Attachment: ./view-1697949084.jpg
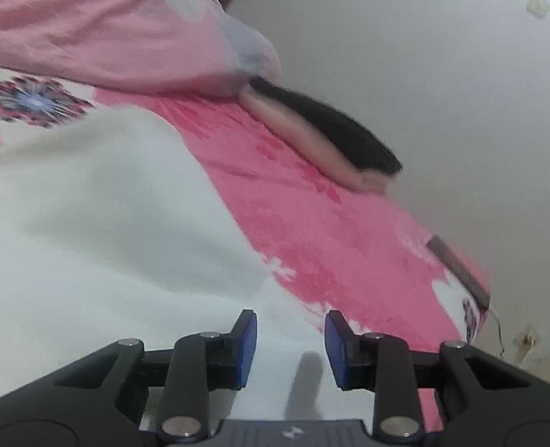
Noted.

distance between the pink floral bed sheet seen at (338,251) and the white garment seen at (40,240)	30.2 cm
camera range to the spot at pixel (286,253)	32.8 cm
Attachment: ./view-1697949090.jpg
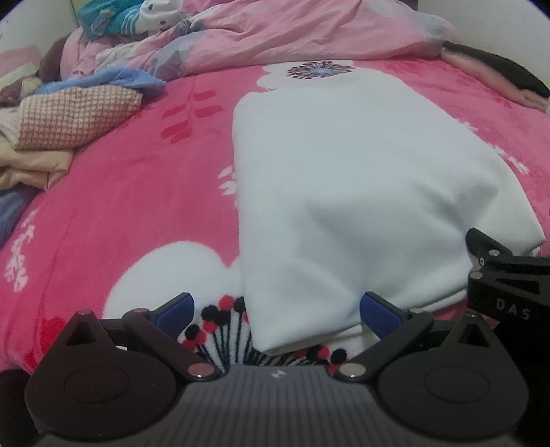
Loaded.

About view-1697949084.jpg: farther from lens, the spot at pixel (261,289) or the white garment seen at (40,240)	the spot at pixel (261,289)
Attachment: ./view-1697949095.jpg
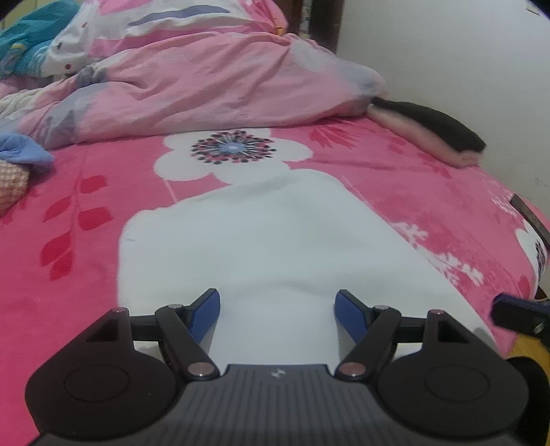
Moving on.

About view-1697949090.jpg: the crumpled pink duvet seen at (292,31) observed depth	44.6 cm
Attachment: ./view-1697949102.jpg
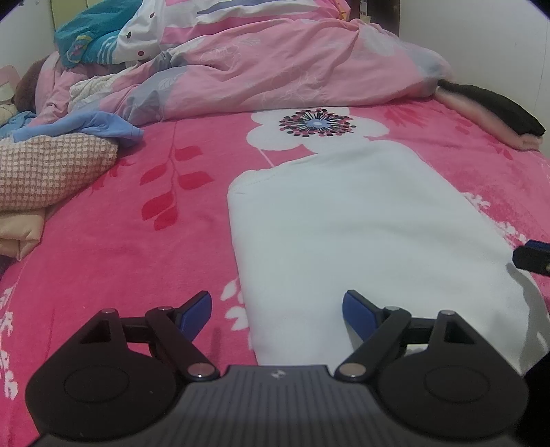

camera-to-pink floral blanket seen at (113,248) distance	25.1 cm
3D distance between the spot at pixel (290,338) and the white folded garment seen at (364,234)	9.8 cm
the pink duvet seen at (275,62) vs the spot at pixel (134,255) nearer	the spot at pixel (134,255)
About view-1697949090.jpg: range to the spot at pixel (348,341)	14.0 cm
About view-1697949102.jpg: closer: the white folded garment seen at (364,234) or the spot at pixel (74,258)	the white folded garment seen at (364,234)
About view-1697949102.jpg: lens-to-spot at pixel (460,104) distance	47.1 cm
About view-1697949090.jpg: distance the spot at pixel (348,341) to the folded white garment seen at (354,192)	8.9 cm
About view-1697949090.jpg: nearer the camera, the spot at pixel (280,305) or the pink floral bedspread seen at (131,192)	the spot at pixel (280,305)
